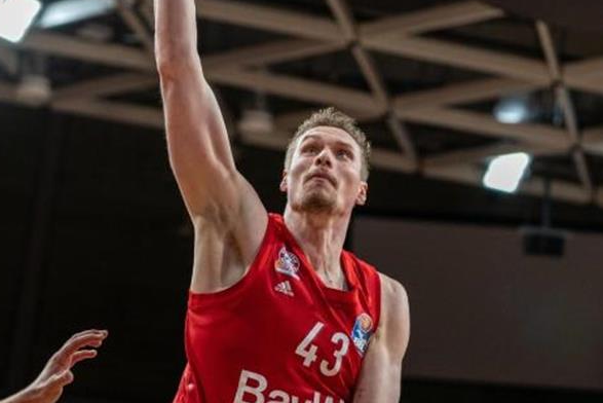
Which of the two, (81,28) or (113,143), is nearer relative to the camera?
(81,28)

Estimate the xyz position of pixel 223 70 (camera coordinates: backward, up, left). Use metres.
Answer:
(-20.06, 1.69, 1.01)

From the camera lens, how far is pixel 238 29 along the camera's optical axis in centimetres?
2014

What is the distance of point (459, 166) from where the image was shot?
922 inches

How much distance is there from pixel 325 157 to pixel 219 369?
0.75 m

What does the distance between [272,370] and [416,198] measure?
20.0 meters

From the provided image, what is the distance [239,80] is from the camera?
20.4 metres

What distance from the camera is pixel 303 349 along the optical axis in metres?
4.69

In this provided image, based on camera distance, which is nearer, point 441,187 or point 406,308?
point 406,308

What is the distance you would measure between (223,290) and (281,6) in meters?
14.4

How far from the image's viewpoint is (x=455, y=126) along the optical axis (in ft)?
70.4

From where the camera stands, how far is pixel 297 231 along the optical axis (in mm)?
4888

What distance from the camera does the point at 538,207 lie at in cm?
2427

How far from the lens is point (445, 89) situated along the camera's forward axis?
20.7m

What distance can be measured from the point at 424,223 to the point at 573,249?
2.25 metres

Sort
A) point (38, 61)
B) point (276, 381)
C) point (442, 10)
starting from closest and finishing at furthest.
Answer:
point (276, 381)
point (442, 10)
point (38, 61)

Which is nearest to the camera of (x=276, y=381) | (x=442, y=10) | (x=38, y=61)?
(x=276, y=381)

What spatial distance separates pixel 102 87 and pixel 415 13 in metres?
5.39

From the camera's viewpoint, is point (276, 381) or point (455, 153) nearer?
point (276, 381)

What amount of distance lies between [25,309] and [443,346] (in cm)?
633

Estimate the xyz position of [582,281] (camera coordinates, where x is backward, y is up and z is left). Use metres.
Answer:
(-23.20, -1.18, -4.19)

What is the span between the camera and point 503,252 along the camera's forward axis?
2323cm

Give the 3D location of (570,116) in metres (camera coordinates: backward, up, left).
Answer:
(-20.76, 1.13, -3.60)
